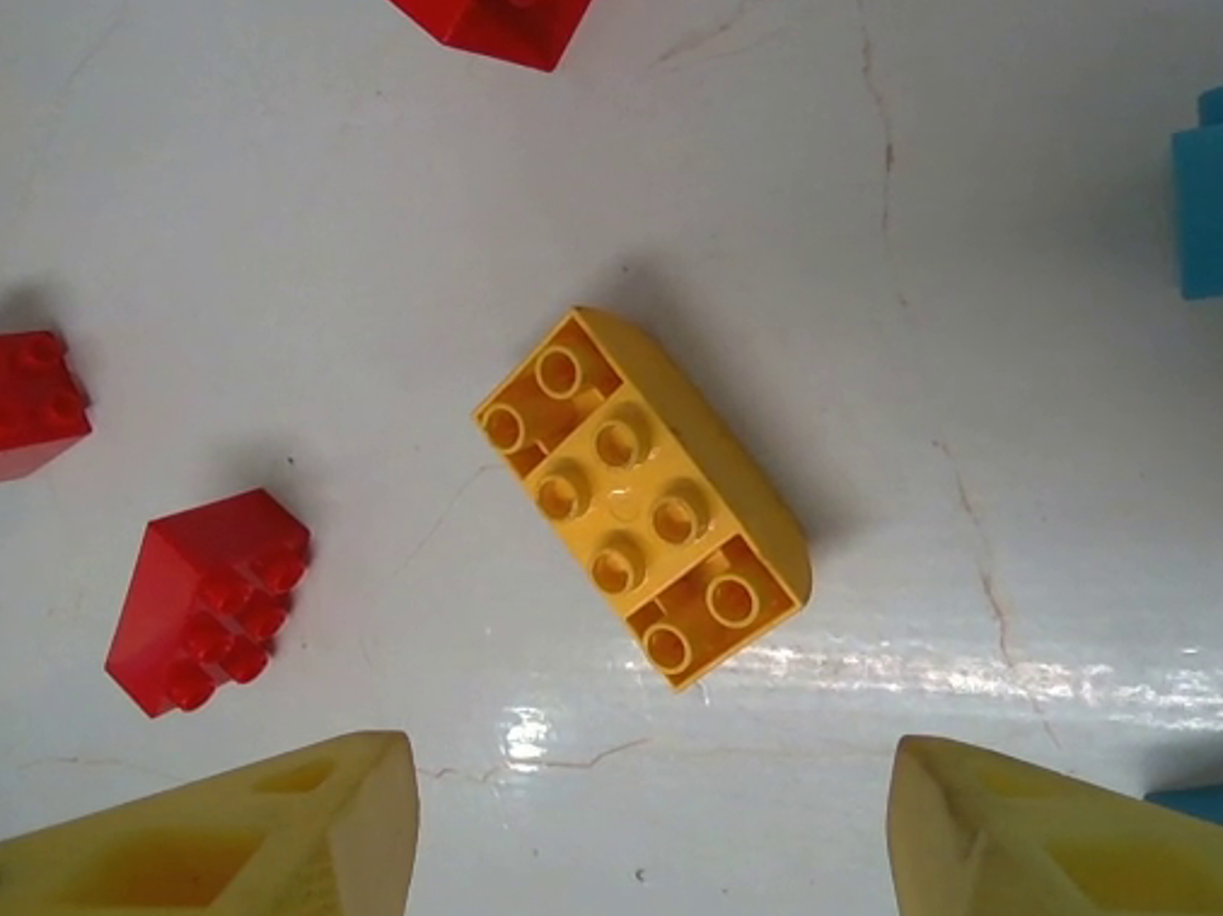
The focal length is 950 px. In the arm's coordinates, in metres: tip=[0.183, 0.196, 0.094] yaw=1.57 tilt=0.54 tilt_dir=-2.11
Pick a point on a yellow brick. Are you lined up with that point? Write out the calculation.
Yellow brick: pixel (641, 496)
Where the gripper would land: (869, 554)
Error right in the picture ≈ -0.035 m
Error up in the picture ≈ 0.010 m
Picture right, in the arm's axes = (cos(yaw), sin(yaw)) = (cos(1.57), sin(1.57)) = (0.001, 1.000)
Picture up, in the arm's axes = (-sin(yaw), cos(yaw)) = (-1.000, 0.001)
Move = error right × picture right + error up × picture up = -0.035 × (0.001, 1.000) + 0.010 × (-1.000, 0.001) = (-0.010, -0.035) m
Goal = tip + move = (0.183, 0.196) + (-0.010, -0.035) = (0.173, 0.161) m
Distance to move = √((-0.010)² + (-0.035)²) = 0.036 m
Lined up (within 0.02 m)? 0.036 ≥ 0.02, so no
